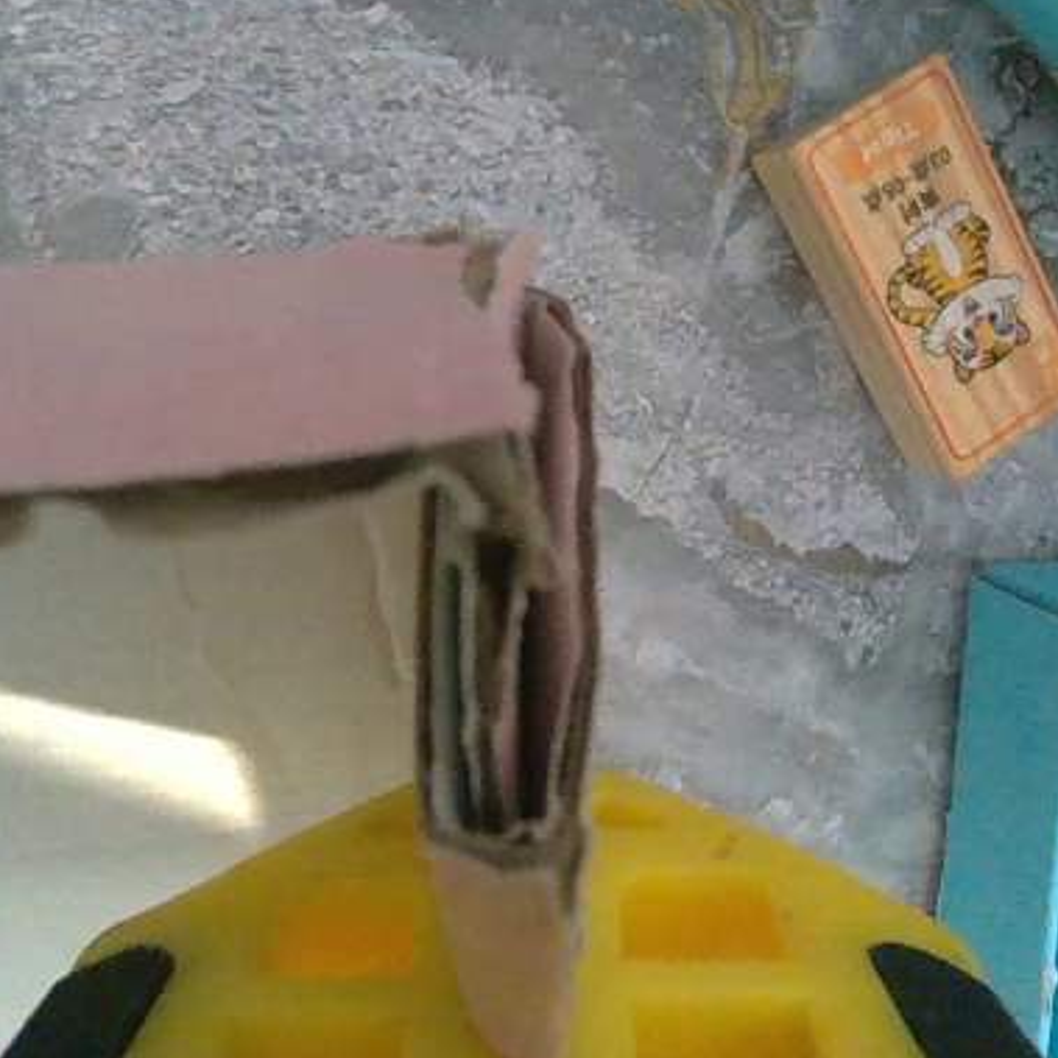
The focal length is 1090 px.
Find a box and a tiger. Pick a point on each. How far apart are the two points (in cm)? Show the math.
Box: at (889, 202), depth ≈ 16.3 cm
Tiger: at (970, 322), depth ≈ 16.8 cm
Offset in the image plane ≈ 2.3 cm
Depth offset = 16.8 − 16.3 = 0.5 cm
Distance = √(offset in the image plane² + depth offset²) = √(2.3² + 0.5²) = 2.4 cm
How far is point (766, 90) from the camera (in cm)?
17.1
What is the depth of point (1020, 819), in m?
0.172
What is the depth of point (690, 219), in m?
0.171
